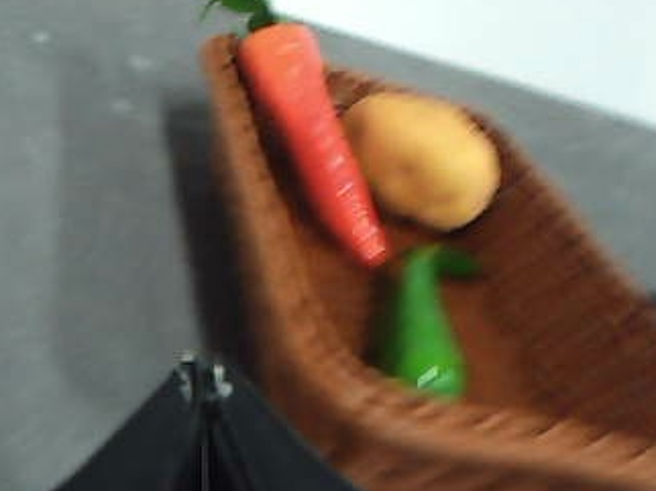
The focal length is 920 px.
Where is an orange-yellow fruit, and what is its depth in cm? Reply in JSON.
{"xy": [422, 161], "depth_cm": 47.7}
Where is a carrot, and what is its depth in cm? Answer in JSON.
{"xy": [312, 131], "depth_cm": 45.8}
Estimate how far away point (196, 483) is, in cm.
11.6
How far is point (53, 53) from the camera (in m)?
0.556
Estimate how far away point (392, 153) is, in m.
0.480
